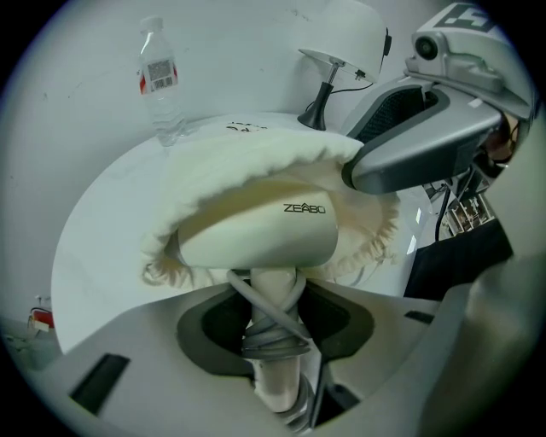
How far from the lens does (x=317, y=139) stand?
51mm

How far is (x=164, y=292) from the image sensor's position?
0.09m

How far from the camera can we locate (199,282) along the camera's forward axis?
0.326 feet

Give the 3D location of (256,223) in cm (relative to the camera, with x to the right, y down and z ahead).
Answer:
(-1.0, 0.3, 7.7)

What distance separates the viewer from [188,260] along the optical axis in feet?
0.25

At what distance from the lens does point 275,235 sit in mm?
80

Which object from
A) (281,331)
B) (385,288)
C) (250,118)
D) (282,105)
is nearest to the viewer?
(281,331)

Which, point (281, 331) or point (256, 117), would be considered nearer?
point (281, 331)

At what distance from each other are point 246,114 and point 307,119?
185 millimetres

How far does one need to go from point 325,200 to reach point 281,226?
0.116 feet

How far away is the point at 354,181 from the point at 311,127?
1.291ft

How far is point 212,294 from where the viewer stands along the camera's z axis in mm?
64

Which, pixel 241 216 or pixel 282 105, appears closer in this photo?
pixel 241 216

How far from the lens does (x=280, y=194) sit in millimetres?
80

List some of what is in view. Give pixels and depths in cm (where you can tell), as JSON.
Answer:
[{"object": "grey cord", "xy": [271, 340]}, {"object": "cream plastic hair dryer", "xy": [257, 235], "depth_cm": 7.8}]

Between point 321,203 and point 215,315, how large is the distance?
3.51 inches

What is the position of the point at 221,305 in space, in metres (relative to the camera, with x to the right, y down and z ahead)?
(-0.027, 0.045, 0.057)

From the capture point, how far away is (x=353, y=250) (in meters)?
0.12
